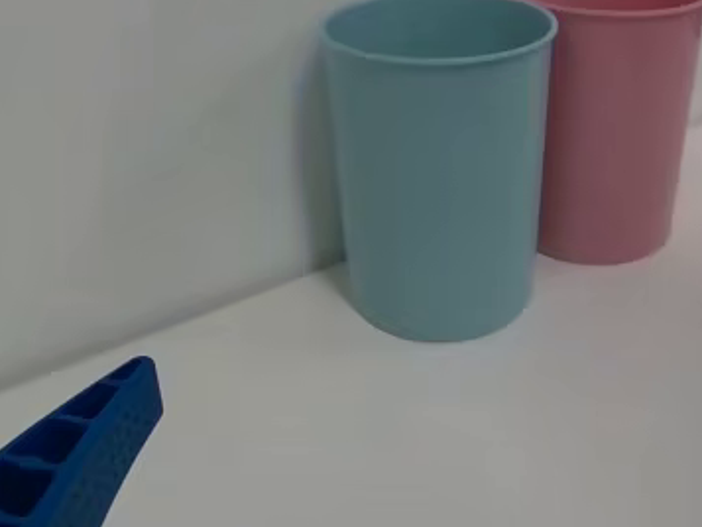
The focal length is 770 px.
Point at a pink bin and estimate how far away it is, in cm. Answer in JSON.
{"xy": [626, 58], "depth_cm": 57.7}
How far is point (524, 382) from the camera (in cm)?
54.4
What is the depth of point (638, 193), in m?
0.642
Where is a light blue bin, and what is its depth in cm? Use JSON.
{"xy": [439, 132], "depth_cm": 49.7}
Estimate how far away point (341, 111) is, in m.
0.525
